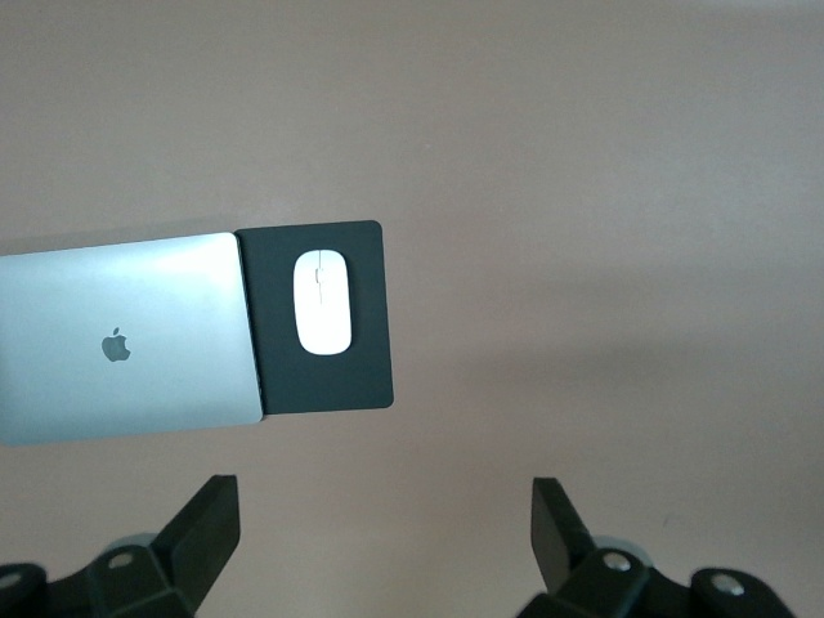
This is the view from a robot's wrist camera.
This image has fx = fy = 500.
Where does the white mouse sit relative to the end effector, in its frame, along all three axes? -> For the jaws to reach the white mouse, they need to travel 9.1 centimeters to the left, 6.9 centimeters up and 37.9 centimeters forward.
